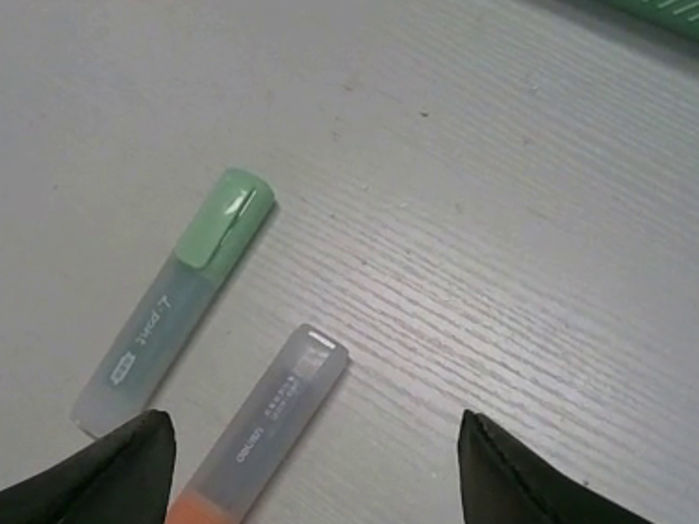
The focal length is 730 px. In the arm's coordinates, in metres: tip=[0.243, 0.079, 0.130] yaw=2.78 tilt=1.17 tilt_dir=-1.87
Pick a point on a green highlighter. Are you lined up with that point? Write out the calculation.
Green highlighter: at (240, 204)
Going straight down, the gripper lands at: (374, 484)
Gap right in the picture ≈ -0.050 m
Gap up in the picture ≈ 0.106 m
Picture right, in the arm's axes = (cos(yaw), sin(yaw)) = (cos(2.78), sin(2.78)) = (-0.935, 0.354)
Picture up, in the arm's axes = (-sin(yaw), cos(yaw)) = (-0.354, -0.935)
Move = gap right * picture right + gap up * picture up = -0.050 * (-0.935, 0.354) + 0.106 * (-0.354, -0.935) = (0.009, -0.117) m
Goal = tip + move = (0.243, 0.079) + (0.009, -0.117) = (0.252, -0.038) m
Length of the move = sqrt(0.009^2 + (-0.117)^2) = 0.117 m
Lined up (within 0.02 m)? 0.117 >= 0.02, so no
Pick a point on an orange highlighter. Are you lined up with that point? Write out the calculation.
Orange highlighter: at (210, 506)
Going straight down, the gripper lands at: (374, 484)
Gap right in the picture ≈ -0.056 m
Gap up in the picture ≈ -0.008 m
Picture right, in the arm's axes = (cos(yaw), sin(yaw)) = (cos(2.78), sin(2.78)) = (-0.935, 0.354)
Picture up, in the arm's axes = (-sin(yaw), cos(yaw)) = (-0.354, -0.935)
Move = gap right * picture right + gap up * picture up = -0.056 * (-0.935, 0.354) + (-0.008) * (-0.354, -0.935) = (0.055, -0.012) m
Goal = tip + move = (0.243, 0.079) + (0.055, -0.012) = (0.298, 0.067) m
Length of the move = sqrt(0.055^2 + (-0.012)^2) = 0.056 m
Lined up (within 0.02 m)? 0.056 >= 0.02, so no
